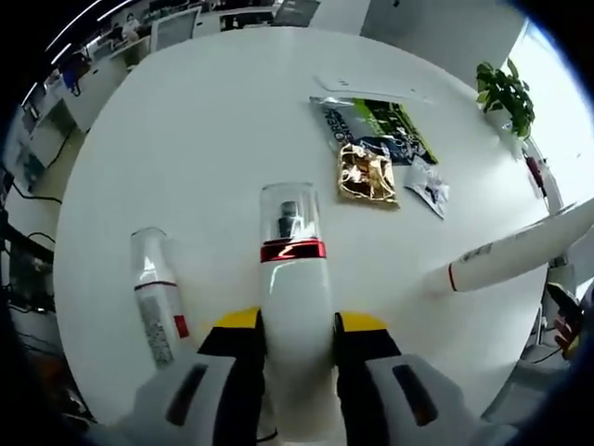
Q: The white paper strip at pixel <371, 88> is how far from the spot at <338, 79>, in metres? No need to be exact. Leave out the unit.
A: 0.06
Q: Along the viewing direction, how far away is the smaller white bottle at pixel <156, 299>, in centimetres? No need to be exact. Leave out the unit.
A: 9
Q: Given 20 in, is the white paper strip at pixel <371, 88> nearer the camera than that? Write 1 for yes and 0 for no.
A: 1
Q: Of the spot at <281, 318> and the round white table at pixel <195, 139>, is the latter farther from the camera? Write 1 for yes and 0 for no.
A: 1
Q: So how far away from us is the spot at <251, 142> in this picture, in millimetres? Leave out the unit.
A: 179
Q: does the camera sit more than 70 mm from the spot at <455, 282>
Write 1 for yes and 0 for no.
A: 1
